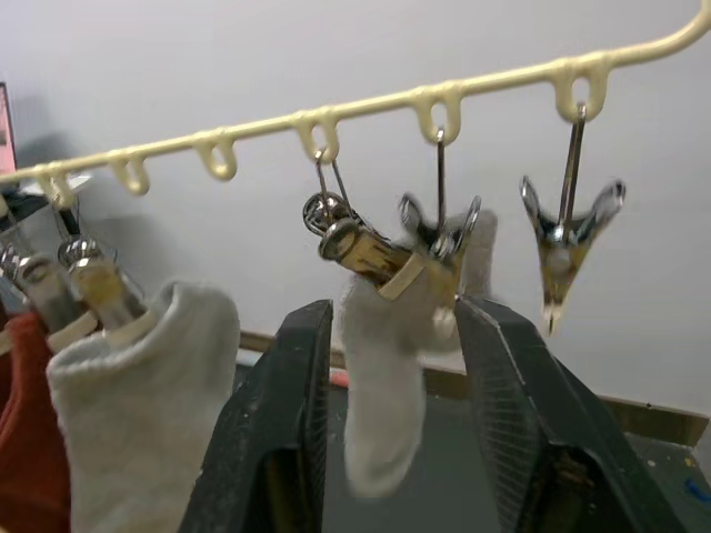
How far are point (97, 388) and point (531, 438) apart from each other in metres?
0.14

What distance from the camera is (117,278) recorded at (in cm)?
15.3

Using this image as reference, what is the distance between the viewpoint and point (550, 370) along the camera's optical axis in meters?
0.07

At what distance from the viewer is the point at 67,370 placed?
14.2 centimetres

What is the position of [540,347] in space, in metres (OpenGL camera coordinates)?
(0.033, -0.015, -0.075)

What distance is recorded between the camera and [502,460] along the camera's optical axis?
0.244ft

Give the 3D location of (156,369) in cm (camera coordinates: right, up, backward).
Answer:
(-7.2, -3.8, -15.5)

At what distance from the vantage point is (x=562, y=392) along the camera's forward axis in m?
0.07

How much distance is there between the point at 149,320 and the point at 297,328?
91 millimetres

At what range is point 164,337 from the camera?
0.502 ft

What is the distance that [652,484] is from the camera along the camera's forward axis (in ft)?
0.19

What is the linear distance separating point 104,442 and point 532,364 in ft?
0.50

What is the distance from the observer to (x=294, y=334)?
0.271 feet

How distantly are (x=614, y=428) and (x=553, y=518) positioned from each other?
16mm

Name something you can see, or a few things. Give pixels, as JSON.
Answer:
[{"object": "clip hanger", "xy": [367, 106]}]
